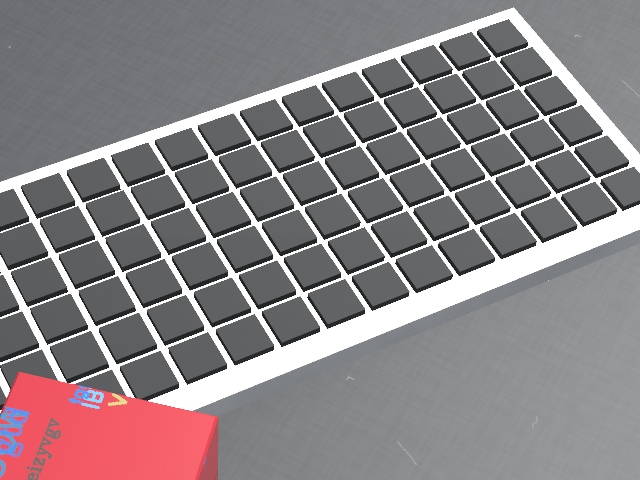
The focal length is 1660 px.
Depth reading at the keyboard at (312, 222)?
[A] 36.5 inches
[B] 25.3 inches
B

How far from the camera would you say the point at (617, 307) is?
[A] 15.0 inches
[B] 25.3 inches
B

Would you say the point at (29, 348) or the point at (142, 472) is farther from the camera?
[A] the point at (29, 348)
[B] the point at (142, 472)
A

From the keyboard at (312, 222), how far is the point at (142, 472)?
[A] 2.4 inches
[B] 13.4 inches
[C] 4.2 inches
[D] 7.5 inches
D

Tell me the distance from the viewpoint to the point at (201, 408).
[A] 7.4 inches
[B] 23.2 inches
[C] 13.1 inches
B

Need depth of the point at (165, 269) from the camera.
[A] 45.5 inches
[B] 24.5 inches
B

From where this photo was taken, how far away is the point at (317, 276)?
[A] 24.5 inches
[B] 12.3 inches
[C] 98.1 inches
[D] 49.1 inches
A

